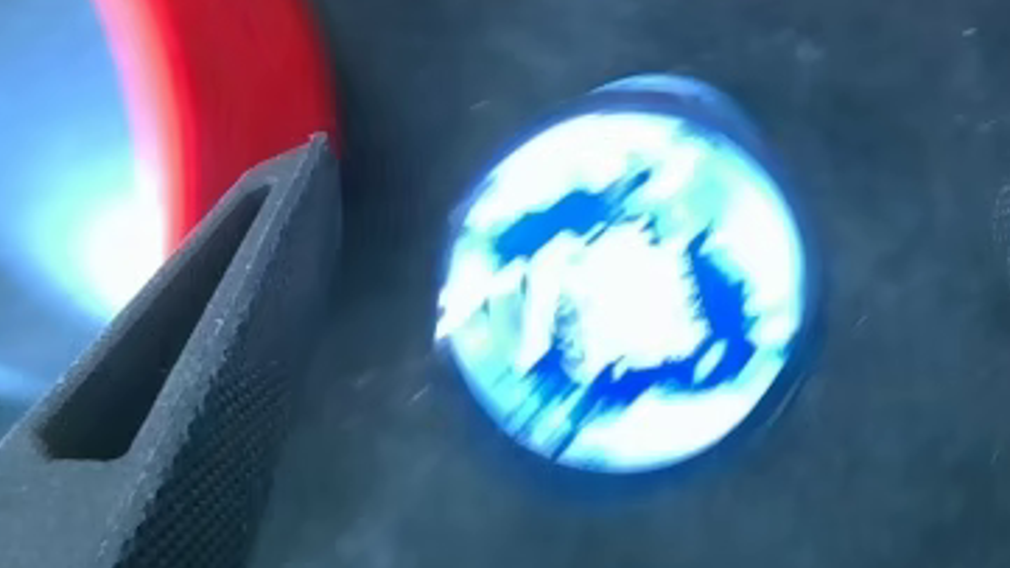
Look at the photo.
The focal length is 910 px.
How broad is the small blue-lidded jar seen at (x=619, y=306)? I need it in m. 0.042 meters
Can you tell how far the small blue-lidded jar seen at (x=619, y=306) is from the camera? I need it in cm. 10.2 centimeters
